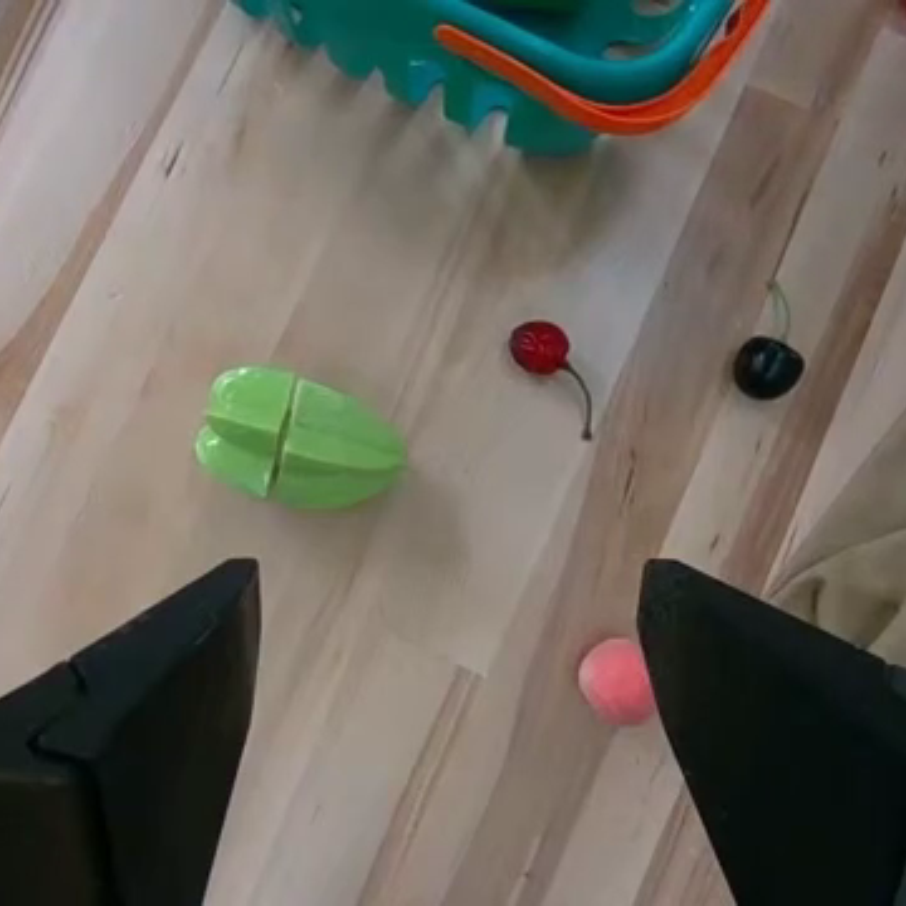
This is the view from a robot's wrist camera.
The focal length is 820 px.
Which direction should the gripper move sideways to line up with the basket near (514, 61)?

right

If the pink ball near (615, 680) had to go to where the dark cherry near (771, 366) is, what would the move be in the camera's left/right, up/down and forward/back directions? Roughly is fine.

7cm right / 12cm up / 2cm forward

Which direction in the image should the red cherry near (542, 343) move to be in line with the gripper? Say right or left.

left

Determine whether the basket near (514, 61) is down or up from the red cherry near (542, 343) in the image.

up

